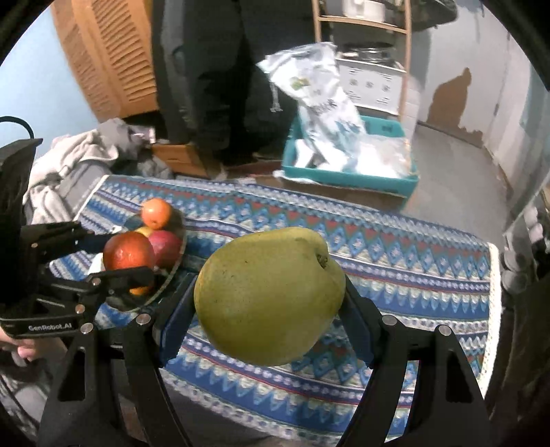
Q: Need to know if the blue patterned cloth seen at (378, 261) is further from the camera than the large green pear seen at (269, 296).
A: yes
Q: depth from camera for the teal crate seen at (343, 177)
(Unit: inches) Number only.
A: 18.7
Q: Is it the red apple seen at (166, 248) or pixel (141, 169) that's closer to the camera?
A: red apple seen at (166, 248)
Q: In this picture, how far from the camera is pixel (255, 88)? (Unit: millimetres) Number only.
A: 549
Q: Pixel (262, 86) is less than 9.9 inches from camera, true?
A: no
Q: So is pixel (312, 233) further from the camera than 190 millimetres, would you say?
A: no
